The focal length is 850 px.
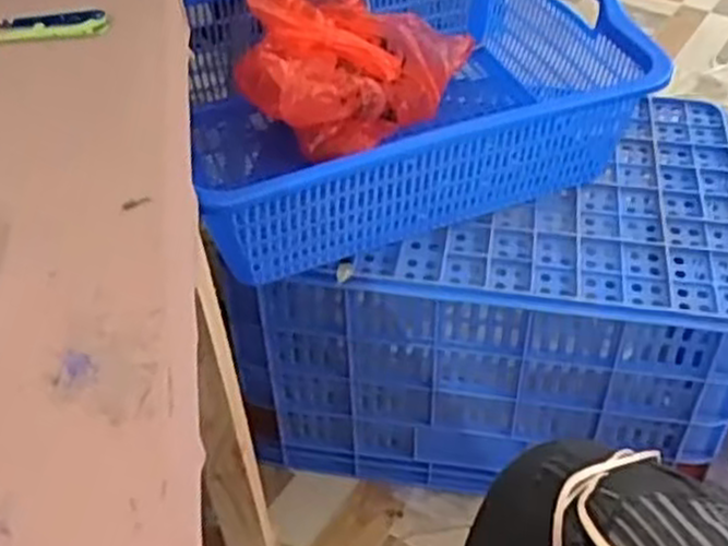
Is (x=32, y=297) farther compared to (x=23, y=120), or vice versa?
(x=23, y=120)

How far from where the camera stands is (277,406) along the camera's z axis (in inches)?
42.34

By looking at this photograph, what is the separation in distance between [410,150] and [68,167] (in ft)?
1.147

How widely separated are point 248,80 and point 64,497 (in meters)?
0.650

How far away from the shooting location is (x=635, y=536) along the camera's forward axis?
0.509 meters

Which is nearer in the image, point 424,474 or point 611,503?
point 611,503

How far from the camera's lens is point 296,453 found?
113.1 cm

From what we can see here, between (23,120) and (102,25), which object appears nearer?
(23,120)

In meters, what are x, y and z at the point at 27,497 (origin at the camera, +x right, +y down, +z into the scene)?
(-0.134, 0.089, 0.362)

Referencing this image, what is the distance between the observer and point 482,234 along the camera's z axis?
929 millimetres

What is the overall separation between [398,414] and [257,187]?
16.15 inches

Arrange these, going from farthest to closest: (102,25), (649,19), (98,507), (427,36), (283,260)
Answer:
(649,19) → (427,36) → (283,260) → (102,25) → (98,507)

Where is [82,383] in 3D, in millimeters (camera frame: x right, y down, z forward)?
(-126, 49, 399)

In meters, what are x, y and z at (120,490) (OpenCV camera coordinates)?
(-0.099, 0.088, 0.364)

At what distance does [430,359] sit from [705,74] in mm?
1111

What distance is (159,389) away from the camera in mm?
400

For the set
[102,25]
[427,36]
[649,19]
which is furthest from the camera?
[649,19]

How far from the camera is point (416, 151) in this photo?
781 millimetres

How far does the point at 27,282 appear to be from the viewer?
441 millimetres

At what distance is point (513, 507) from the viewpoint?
60.1cm

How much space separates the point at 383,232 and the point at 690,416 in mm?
404

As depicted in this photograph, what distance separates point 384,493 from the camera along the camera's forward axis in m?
1.125

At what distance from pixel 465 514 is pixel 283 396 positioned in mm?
275
